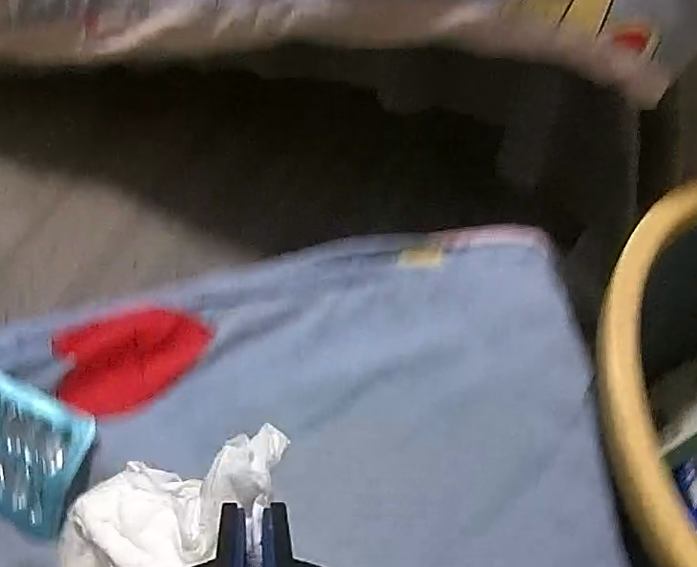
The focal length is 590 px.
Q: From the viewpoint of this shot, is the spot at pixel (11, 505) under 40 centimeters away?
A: Yes.
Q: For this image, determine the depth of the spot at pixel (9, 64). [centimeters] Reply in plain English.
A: Approximately 75.2 centimeters.
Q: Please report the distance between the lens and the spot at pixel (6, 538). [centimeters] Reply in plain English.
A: Roughly 24.4 centimeters.
